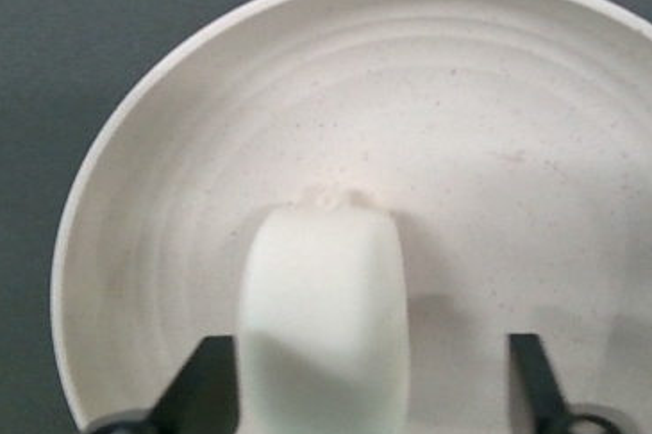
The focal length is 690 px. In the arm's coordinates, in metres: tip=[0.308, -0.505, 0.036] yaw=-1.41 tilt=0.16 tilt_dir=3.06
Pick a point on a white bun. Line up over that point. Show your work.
White bun: at (326, 324)
Going straight down, the gripper lands at: (372, 396)
Offset right in the image ≈ -0.008 m
Offset up in the image ≈ 0.023 m
Image right, in the arm's axes = (cos(yaw), sin(yaw)) = (cos(-1.41), sin(-1.41)) = (0.160, -0.987)
Image up, in the arm's axes = (-sin(yaw), cos(yaw)) = (0.987, 0.160)
Move = offset right · image right + offset up · image up = -0.008 · (0.160, -0.987) + 0.023 · (0.987, 0.160) = (0.021, 0.012) m
Goal = tip + move = (0.308, -0.505) + (0.021, 0.012) = (0.329, -0.493) m
Distance to move = √(0.021² + 0.012²) = 0.024 m
Lined up already (within 0.02 m)? 0.024 ≥ 0.02, so no
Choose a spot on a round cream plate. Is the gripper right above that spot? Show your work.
Round cream plate: at (590, 163)
Going straight down, the gripper lands at: (372, 396)
Offset right in the image ≈ 0.057 m
Offset up in the image ≈ 0.045 m
Image right, in the arm's axes = (cos(yaw), sin(yaw)) = (cos(-1.41), sin(-1.41)) = (0.160, -0.987)
Image up, in the arm's axes = (-sin(yaw), cos(yaw)) = (0.987, 0.160)
Move = offset right · image right + offset up · image up = 0.057 · (0.160, -0.987) + 0.045 · (0.987, 0.160) = (0.054, -0.049) m
Goal = tip + move = (0.308, -0.505) + (0.054, -0.049) = (0.362, -0.554) m
Distance to move = √(0.054² + (-0.049)²) = 0.073 m
Lined up (within 0.02 m)? 0.073 ≥ 0.02, so no
